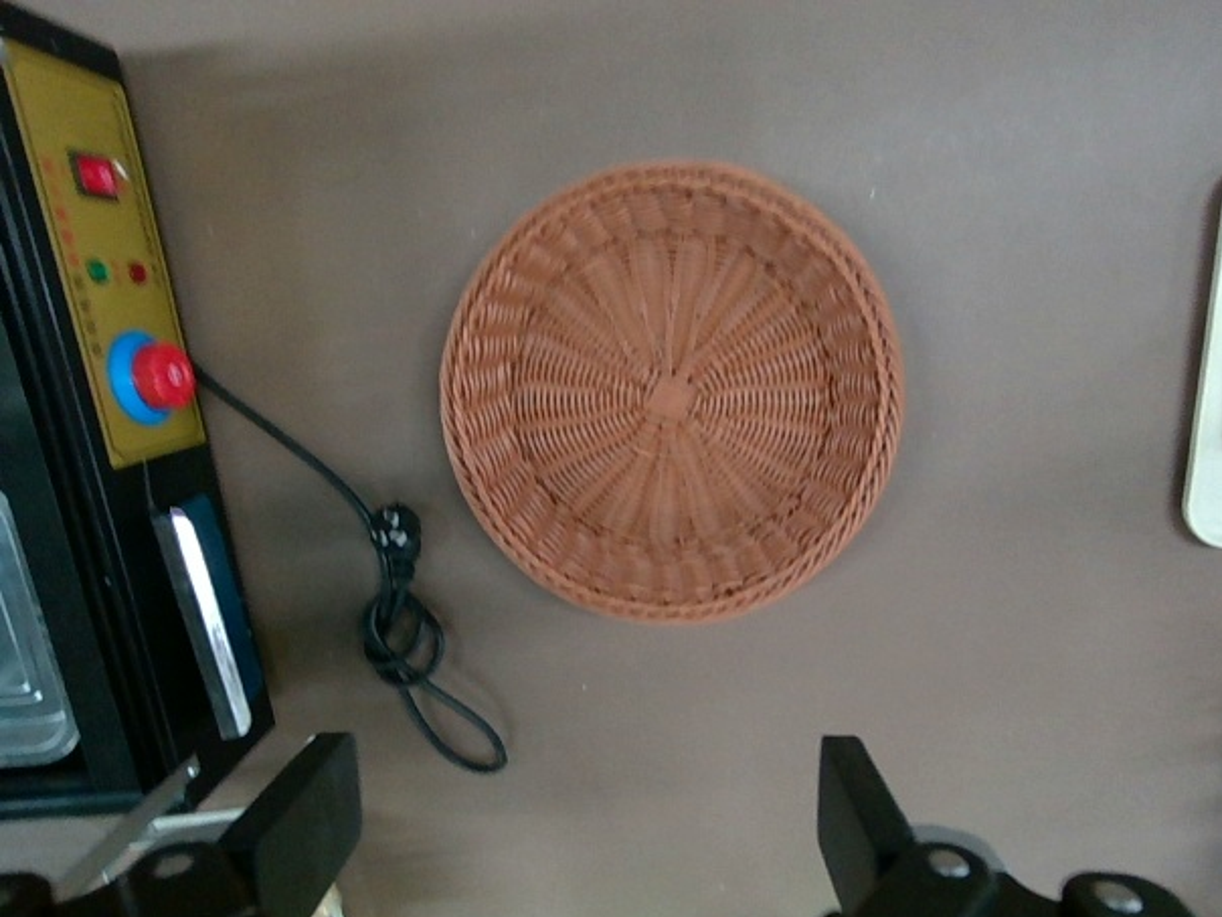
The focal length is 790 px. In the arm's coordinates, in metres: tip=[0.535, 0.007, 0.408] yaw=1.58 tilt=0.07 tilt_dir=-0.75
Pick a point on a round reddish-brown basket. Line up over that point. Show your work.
Round reddish-brown basket: at (672, 373)
Where the gripper would land: (657, 452)
Offset right in the image ≈ 0.010 m
Offset up in the image ≈ 0.054 m
Image right, in the arm's axes = (cos(yaw), sin(yaw)) = (cos(1.58), sin(1.58)) = (-0.009, 1.000)
Image up, in the arm's axes = (-sin(yaw), cos(yaw)) = (-1.000, -0.009)
Move = offset right × image right + offset up × image up = 0.010 × (-0.009, 1.000) + 0.054 × (-1.000, -0.009) = (-0.054, 0.010) m
New position = tip + move = (0.535, 0.007) + (-0.054, 0.010) = (0.481, 0.017) m
Distance to move = √((-0.054)² + 0.010²) = 0.055 m
Lined up before the move (within 0.02 m)? 0.055 ≥ 0.02, so no
